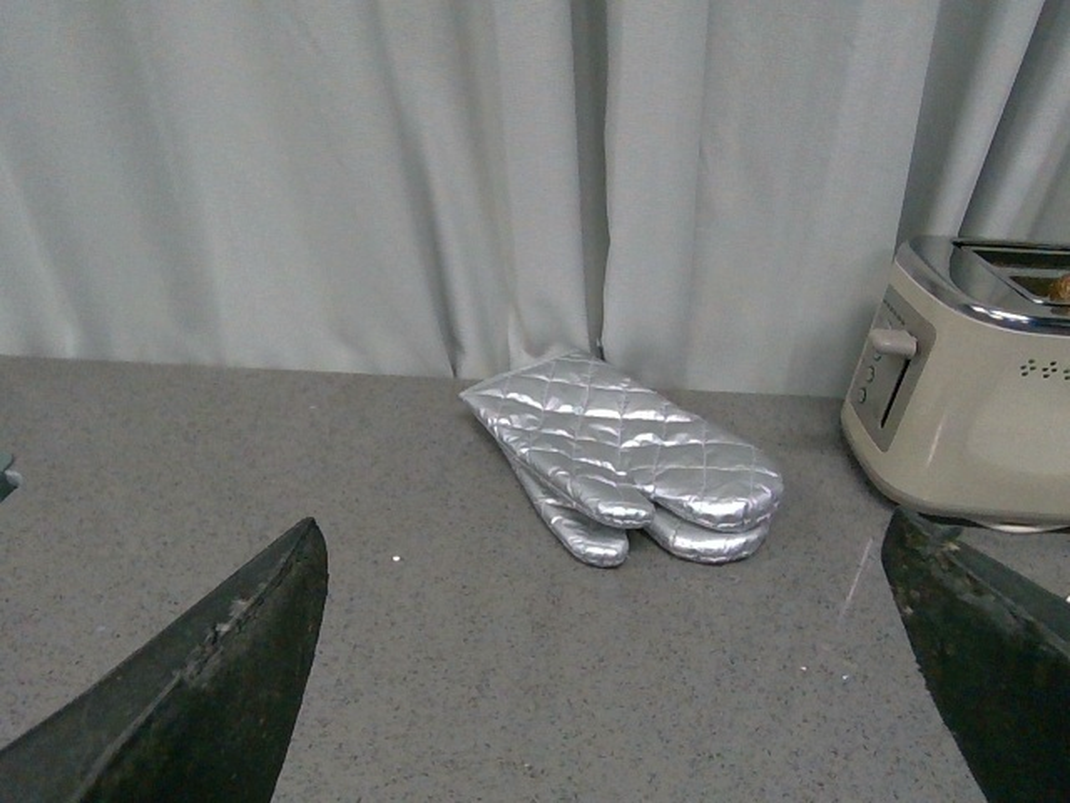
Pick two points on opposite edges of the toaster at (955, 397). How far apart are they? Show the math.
Real size ≈ 22.1 cm
Edges: (955, 240), (955, 516)
Apparent size = 516 − 240 = 276 px
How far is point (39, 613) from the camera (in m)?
0.436
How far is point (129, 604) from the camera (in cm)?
44.3
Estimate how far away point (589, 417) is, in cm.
59.1
